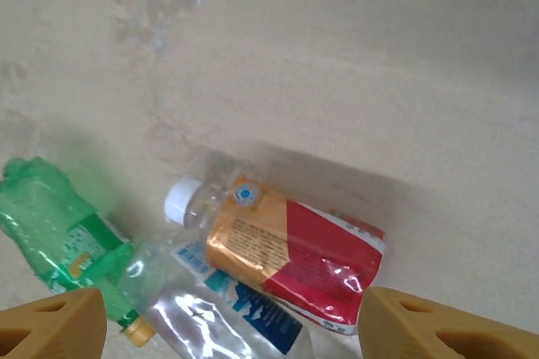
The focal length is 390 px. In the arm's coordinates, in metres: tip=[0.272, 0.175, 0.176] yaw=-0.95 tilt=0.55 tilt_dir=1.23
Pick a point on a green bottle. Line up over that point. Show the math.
Green bottle: pixel (73, 251)
Where the gripper would land: (306, 226)
Error right in the picture: about -0.157 m
Error up in the picture: about -0.028 m
Picture right, in the arm's axes = (cos(yaw), sin(yaw)) = (cos(-0.95), sin(-0.95)) = (0.582, -0.813)
Picture up, in the arm's axes = (-sin(yaw), cos(yaw)) = (0.813, 0.582)
Move = error right * picture right + error up * picture up = -0.157 * (0.582, -0.813) + (-0.028) * (0.813, 0.582) = (-0.114, 0.111) m
Goal = tip + move = (0.272, 0.175) + (-0.114, 0.111) = (0.158, 0.286) m
Length of the move = sqrt((-0.114)^2 + 0.111^2) = 0.159 m
Already lined up (within 0.02 m)? 0.159 >= 0.02, so no
